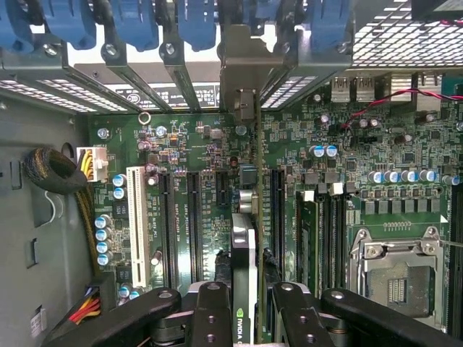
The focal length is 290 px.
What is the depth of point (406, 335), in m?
0.076
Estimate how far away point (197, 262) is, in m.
0.216
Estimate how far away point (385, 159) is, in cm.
21.7
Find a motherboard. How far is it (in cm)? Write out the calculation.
Location: (357, 195)
Edges: (93, 185), (451, 216)
Span in pixels = √((451 - 93)² + (216 - 185)²) = 359 px
Actual span ≈ 27.6 cm
Distance from the camera = focal length × actual span / span in pixels = 290 × 27.6 / 359 = 22.3 cm
